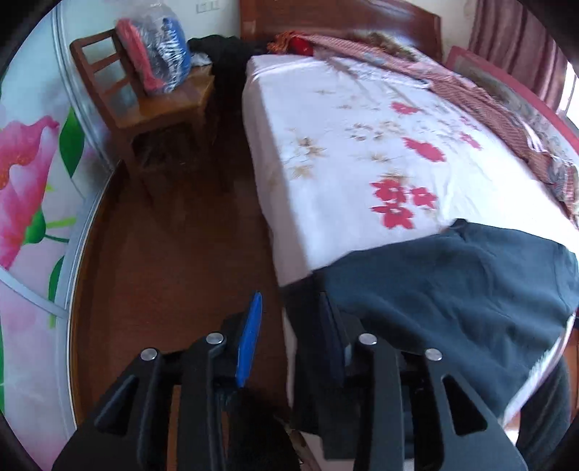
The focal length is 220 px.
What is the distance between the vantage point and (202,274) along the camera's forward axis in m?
0.747

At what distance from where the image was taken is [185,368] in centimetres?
6.2

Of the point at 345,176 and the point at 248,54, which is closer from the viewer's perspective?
the point at 345,176

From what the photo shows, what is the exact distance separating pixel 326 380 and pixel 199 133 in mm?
751

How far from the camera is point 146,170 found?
0.723m

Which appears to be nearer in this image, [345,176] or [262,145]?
[345,176]

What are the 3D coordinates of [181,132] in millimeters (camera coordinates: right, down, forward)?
(-498, -511, 848)

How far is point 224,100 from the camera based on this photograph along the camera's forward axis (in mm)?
1064

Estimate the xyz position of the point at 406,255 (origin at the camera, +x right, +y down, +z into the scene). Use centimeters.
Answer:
(10.8, 1.1, 18.5)

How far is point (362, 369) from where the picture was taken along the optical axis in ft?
0.216

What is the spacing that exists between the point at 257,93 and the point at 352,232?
501 mm

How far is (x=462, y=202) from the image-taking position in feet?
0.935

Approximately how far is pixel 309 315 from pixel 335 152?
0.865 ft

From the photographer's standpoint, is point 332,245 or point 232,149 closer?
point 332,245

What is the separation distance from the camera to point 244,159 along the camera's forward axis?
1081 millimetres

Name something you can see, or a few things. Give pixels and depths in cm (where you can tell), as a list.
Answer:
- rose-printed wardrobe door (28, 202)
- bed (362, 120): 40.7 cm
- wooden chair (144, 97): 65.5 cm

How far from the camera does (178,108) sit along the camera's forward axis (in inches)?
21.63

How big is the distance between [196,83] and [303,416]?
3.448ft
